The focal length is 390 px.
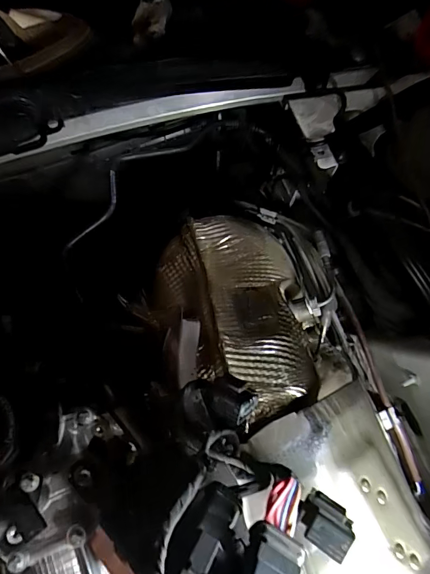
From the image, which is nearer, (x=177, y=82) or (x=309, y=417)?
(x=309, y=417)

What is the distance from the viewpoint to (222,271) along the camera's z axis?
372 mm

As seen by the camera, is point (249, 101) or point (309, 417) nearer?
point (309, 417)

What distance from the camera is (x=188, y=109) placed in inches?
17.20

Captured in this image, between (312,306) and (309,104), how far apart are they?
237mm

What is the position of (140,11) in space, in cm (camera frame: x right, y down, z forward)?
(-9.1, -33.5, 47.8)

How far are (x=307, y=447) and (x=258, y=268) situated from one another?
0.172m

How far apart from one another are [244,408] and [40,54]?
16.06 inches

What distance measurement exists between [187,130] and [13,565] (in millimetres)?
472

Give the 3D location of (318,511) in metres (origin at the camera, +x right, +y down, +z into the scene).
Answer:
(0.057, 0.124, 0.217)

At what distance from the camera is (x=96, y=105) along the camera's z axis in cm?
41.7

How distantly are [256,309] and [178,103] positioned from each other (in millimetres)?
254

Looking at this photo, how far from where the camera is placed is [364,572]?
245 mm

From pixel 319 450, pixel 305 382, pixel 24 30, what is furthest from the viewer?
pixel 24 30

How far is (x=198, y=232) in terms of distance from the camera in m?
0.403

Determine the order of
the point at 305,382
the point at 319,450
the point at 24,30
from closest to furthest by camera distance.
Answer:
the point at 319,450 < the point at 305,382 < the point at 24,30

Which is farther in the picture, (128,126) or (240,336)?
(128,126)

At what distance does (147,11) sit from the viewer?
0.468 metres

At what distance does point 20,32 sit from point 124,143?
145mm

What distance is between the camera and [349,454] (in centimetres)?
27.2

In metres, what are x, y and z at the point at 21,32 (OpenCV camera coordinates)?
(-0.196, -0.258, 0.398)

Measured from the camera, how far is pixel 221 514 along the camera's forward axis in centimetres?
20.0

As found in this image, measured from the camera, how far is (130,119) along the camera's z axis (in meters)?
0.433
